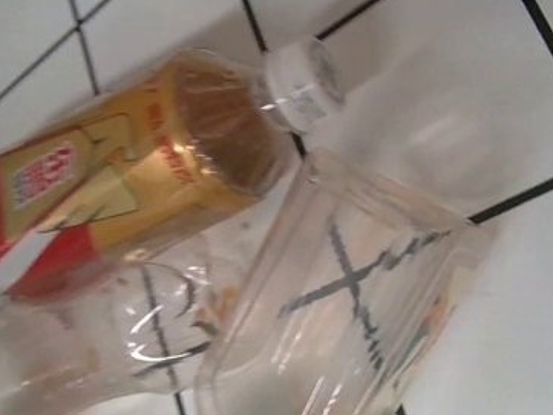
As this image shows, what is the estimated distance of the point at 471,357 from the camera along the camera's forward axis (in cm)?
20.8

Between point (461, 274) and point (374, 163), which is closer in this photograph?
point (461, 274)

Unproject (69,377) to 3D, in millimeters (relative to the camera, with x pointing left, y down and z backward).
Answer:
(92, 76, -263)

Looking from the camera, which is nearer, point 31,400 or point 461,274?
point 461,274

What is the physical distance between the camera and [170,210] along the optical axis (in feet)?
0.75

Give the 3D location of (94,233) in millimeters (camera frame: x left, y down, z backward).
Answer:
(72, 11, -239)

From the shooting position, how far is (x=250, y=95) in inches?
8.95

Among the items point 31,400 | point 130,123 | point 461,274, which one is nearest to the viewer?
point 461,274

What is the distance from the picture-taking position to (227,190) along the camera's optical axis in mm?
222

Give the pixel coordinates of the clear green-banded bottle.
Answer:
[336, 345]

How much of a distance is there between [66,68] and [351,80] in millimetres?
182

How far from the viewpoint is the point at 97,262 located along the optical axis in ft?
0.82

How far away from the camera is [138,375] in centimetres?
25.1

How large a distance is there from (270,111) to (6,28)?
9.93 inches

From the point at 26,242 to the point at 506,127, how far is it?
191mm

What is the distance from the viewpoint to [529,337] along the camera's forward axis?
19.9 cm

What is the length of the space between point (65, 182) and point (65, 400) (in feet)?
0.34

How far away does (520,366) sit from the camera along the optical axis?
19.9 centimetres
